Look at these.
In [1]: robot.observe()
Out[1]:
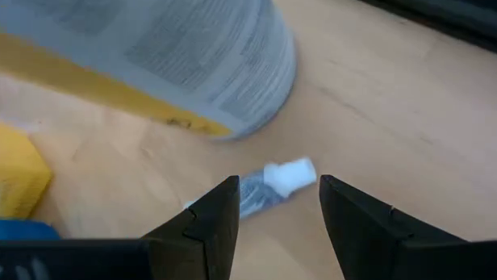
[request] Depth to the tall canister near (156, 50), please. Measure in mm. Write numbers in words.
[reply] ninety millimetres
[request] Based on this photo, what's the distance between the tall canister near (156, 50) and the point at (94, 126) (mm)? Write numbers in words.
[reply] two hundred twenty-two millimetres
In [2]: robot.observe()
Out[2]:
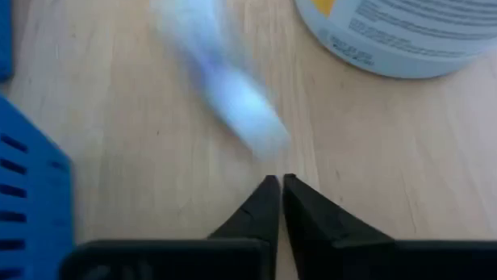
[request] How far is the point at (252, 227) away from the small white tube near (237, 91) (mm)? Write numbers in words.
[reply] sixty-three millimetres
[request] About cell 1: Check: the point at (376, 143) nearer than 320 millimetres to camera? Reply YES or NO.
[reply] YES
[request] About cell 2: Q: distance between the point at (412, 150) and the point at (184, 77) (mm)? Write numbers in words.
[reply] ninety-nine millimetres
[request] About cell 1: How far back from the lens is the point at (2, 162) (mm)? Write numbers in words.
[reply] two hundred forty-two millimetres
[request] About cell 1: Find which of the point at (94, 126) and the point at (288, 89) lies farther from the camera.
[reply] the point at (94, 126)
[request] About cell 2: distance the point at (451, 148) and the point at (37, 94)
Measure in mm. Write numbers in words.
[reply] one hundred seventy-three millimetres
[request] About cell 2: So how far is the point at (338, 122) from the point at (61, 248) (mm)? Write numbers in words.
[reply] one hundred eleven millimetres
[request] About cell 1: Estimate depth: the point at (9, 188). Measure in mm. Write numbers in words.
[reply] two hundred fifty-five millimetres
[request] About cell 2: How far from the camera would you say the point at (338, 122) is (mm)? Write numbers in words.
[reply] one hundred seven millimetres
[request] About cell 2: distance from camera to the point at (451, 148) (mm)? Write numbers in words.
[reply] one hundred four millimetres
